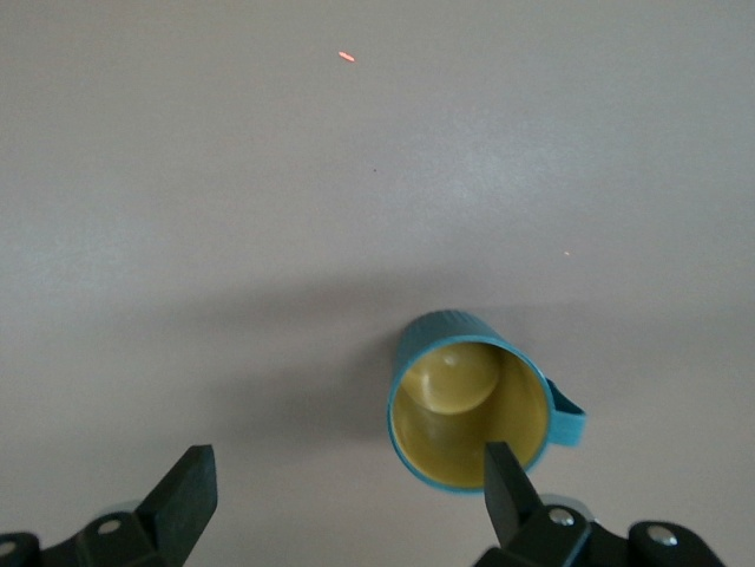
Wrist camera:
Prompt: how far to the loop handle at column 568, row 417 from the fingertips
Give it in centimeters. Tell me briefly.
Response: I'd put it at 12.5 cm.

